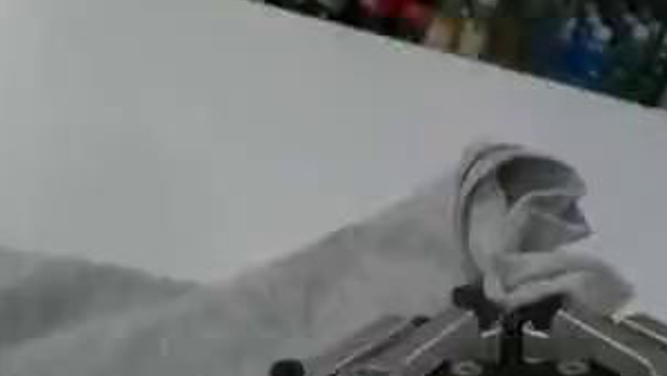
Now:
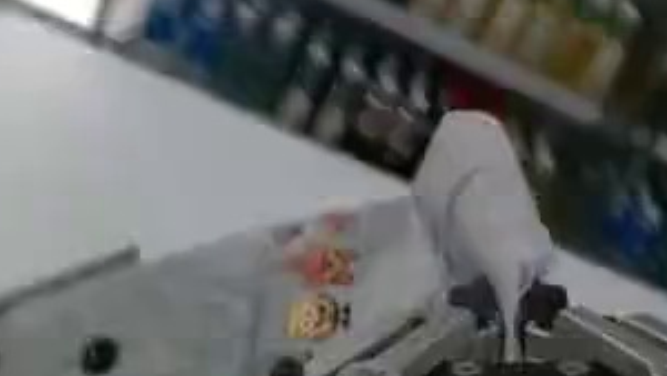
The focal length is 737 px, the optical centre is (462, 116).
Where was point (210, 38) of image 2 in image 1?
out of view
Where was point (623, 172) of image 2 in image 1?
out of view
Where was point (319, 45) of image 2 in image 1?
out of view
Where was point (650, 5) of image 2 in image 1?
out of view
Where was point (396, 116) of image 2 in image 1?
out of view
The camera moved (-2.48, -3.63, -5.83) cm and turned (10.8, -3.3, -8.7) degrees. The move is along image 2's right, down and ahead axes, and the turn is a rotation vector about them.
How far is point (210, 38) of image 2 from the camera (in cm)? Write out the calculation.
Same point in image 1: out of view, so can't triangulate
Depth ≈ 133.7 cm
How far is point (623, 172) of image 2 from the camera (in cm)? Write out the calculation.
Same point in image 1: out of view, so can't triangulate
Depth ≈ 139.2 cm
